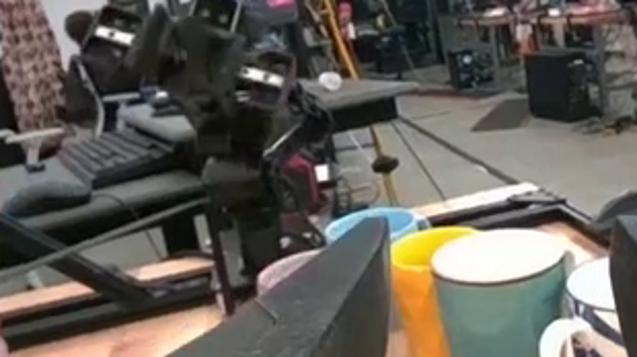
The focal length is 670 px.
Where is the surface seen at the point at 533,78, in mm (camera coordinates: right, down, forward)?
(1749, -808, 5201)

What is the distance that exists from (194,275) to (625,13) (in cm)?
454.1

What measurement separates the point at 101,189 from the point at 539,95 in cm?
461.1

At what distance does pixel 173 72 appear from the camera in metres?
0.62

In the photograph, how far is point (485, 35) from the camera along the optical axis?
18.529ft

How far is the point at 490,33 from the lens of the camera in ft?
18.29

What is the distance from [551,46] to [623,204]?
485.8 cm

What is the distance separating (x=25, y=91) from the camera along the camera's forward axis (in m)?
3.90

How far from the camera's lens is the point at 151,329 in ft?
2.50

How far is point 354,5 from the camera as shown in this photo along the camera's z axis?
561.7 centimetres

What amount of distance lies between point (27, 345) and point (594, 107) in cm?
480.1

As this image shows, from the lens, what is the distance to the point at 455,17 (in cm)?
557.3

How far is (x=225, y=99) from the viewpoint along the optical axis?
2.046 ft

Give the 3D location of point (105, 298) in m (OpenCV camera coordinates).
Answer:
(-0.233, 0.134, 0.822)

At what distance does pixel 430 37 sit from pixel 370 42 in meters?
0.52

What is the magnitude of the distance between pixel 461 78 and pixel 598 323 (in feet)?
18.23

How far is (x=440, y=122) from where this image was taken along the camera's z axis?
5509 mm

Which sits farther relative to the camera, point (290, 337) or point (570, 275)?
point (570, 275)

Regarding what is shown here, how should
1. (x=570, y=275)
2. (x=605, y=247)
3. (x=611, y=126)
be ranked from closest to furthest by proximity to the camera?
(x=570, y=275)
(x=605, y=247)
(x=611, y=126)

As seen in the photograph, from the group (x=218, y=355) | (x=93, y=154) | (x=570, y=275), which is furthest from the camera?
(x=93, y=154)

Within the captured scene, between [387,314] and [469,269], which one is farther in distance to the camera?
[469,269]

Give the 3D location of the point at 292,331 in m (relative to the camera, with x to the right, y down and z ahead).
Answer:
(-0.002, 0.015, 0.070)
